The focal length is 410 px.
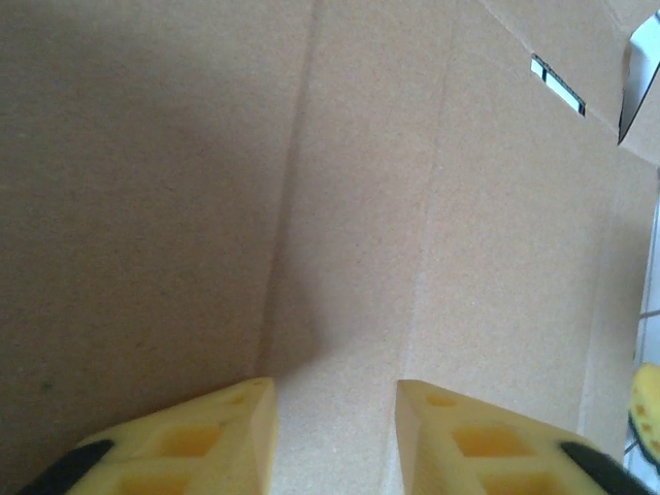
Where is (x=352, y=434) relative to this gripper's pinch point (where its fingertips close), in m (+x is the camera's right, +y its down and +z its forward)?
(0.006, 0.019, 0.023)

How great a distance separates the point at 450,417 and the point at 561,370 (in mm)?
171

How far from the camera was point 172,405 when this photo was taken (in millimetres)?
83

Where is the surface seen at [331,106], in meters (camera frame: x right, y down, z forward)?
(0.001, -0.036, 0.103)

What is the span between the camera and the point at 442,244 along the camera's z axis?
13.7cm

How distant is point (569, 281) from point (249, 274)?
0.182 m

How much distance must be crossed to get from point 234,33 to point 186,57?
0.50 inches

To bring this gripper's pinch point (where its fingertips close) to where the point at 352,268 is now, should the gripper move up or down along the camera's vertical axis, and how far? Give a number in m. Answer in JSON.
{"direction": "up", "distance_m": 0.029}

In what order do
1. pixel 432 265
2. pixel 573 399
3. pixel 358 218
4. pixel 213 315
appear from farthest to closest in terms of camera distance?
1. pixel 573 399
2. pixel 432 265
3. pixel 358 218
4. pixel 213 315

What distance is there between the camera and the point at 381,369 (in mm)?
122

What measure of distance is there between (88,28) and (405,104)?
0.083 m

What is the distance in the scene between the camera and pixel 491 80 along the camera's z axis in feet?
0.487

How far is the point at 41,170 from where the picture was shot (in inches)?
2.63

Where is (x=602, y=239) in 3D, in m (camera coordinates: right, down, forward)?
(0.158, -0.006, 0.232)

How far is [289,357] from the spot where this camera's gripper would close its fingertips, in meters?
0.015

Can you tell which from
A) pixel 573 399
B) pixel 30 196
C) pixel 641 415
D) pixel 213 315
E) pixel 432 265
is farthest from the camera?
pixel 641 415

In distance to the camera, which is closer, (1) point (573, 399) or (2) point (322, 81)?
(2) point (322, 81)

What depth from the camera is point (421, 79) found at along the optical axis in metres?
0.124

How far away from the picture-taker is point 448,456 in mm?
61

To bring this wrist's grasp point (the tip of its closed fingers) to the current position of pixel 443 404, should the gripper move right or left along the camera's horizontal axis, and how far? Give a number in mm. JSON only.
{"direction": "right", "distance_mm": 20}

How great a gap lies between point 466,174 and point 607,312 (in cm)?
17.2

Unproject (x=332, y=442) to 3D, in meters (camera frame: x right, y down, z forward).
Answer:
(0.001, 0.053, 0.112)

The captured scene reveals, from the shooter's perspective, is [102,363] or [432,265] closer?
[102,363]

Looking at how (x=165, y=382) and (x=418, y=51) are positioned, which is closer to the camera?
(x=165, y=382)

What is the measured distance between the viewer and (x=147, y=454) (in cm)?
6.1

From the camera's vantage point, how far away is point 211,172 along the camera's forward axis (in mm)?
85

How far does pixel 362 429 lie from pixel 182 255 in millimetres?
74
